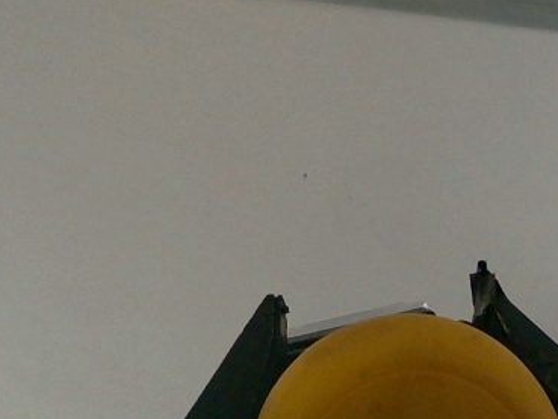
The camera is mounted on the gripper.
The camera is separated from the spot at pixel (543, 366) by 7.7cm.
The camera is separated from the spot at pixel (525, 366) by 7.3cm.
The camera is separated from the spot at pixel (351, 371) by 6.8cm.
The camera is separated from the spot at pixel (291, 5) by 80.7cm.
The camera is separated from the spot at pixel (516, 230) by 77.9cm.
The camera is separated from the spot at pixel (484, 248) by 78.6cm.
